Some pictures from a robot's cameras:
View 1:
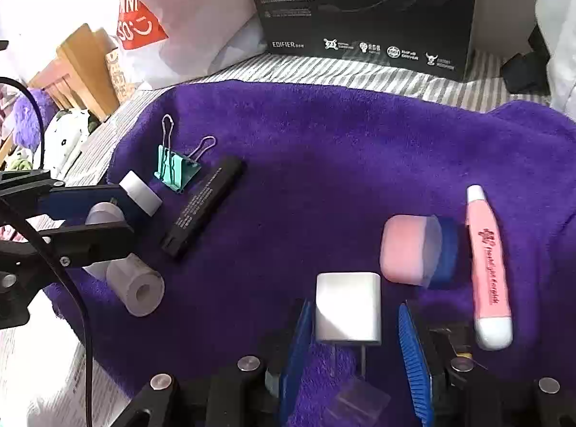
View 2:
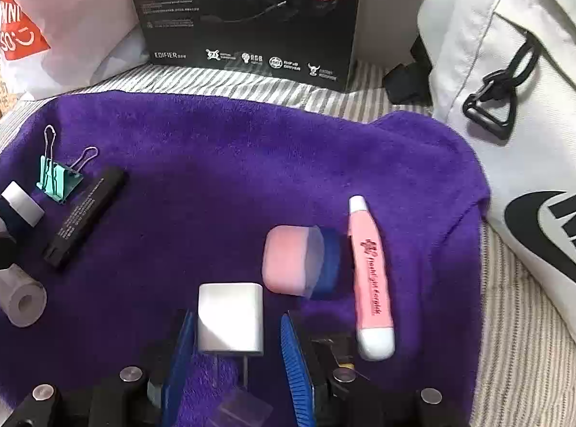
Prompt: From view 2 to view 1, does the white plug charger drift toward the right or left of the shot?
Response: Right.

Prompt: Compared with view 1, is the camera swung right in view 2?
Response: Yes.

